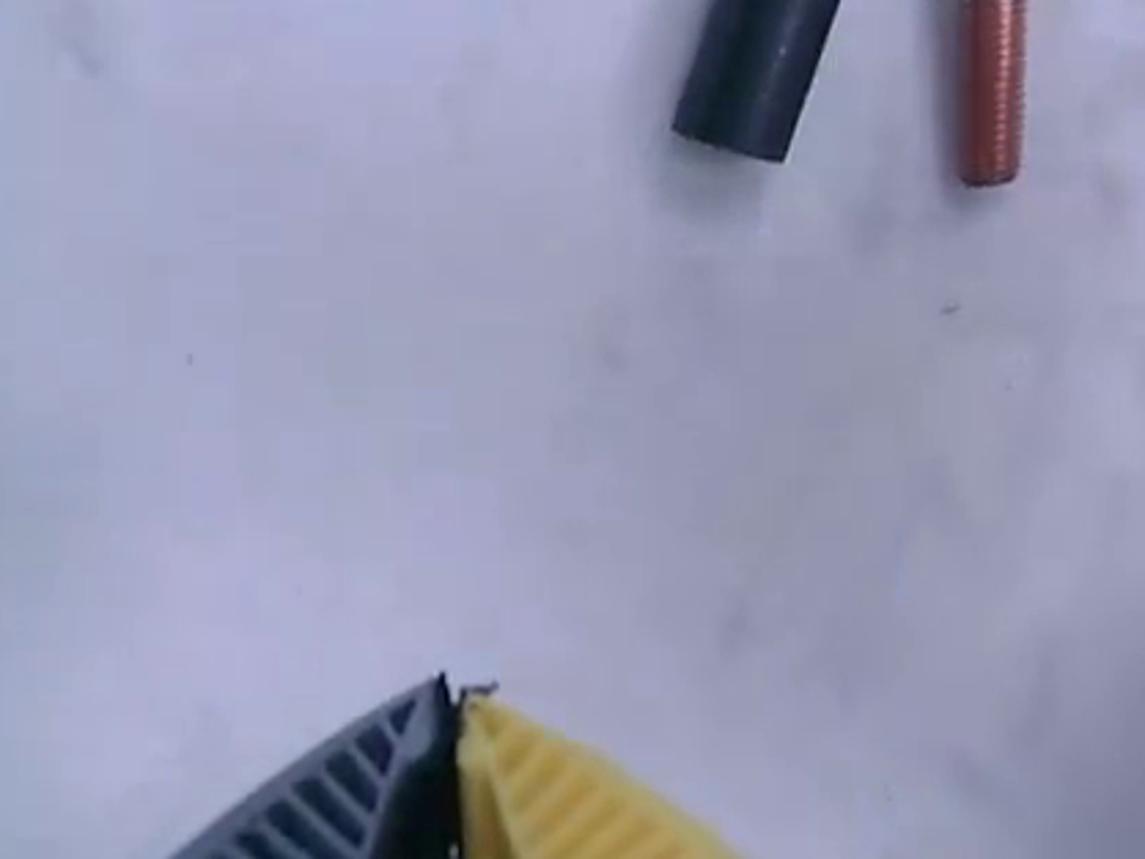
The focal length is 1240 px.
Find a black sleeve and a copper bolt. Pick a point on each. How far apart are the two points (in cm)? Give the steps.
Black sleeve: pixel (764, 28), depth: about 18.3 cm
Copper bolt: pixel (992, 56), depth: about 18.6 cm
Offset across the image: about 3.5 cm
Depth offset = 18.6 - 18.3 = 0.3 cm
Total distance = sqrt(offset across the image^2 + depth offset^2) = sqrt(3.5^2 + 0.3^2) = 3.5 cm
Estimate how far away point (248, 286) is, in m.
0.21
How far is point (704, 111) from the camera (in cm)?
18.9
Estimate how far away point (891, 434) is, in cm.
20.8
